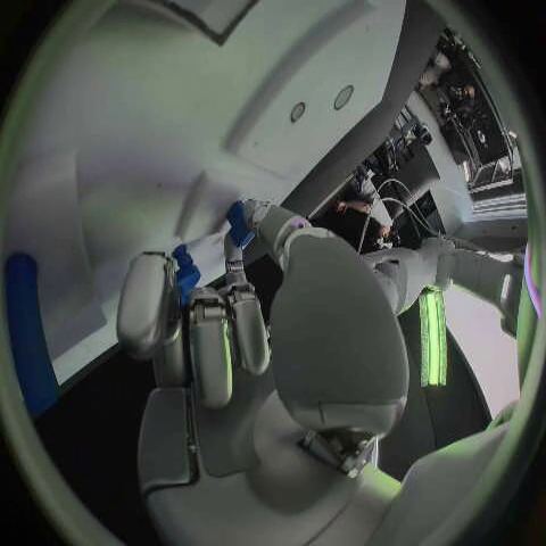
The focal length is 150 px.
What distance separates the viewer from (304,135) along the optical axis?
106 millimetres

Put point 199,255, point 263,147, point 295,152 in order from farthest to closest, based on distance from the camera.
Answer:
1. point 199,255
2. point 295,152
3. point 263,147

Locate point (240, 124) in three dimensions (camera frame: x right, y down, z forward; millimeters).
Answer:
(-15, -63, 66)

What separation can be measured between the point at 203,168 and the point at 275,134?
49mm

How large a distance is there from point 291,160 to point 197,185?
9.2 cm

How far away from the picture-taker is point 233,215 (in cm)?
12.4

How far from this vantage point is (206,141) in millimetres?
62

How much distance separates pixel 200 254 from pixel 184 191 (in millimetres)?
96

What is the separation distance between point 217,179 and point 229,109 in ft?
0.121

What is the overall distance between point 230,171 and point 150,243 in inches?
2.64

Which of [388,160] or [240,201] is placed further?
[388,160]

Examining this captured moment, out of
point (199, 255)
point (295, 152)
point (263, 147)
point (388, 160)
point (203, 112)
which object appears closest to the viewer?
point (203, 112)

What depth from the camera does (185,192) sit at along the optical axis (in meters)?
0.080

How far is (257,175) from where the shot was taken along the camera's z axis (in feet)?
0.382

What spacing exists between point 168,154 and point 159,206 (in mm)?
29

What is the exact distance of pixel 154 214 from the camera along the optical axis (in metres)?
0.072

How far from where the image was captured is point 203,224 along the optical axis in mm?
112

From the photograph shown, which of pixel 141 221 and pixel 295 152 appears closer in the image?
pixel 141 221

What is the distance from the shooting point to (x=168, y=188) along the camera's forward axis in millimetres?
67

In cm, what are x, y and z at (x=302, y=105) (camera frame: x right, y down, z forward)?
(2.1, -8.4, 7.3)

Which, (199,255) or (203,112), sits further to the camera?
(199,255)

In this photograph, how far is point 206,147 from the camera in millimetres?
65

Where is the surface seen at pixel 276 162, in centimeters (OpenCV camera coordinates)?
(0.7, -7.3, 11.4)
